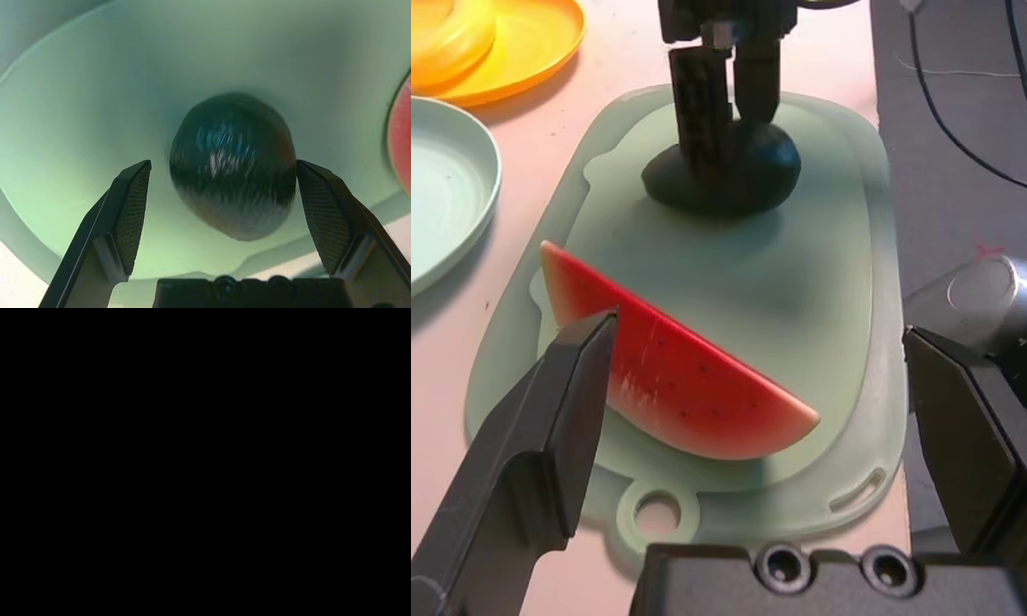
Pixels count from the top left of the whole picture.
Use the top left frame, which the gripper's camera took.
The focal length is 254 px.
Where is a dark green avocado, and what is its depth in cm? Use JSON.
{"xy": [233, 163], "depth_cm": 10.5}
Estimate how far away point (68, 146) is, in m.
0.123
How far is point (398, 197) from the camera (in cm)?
16.3
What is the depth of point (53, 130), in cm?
11.8
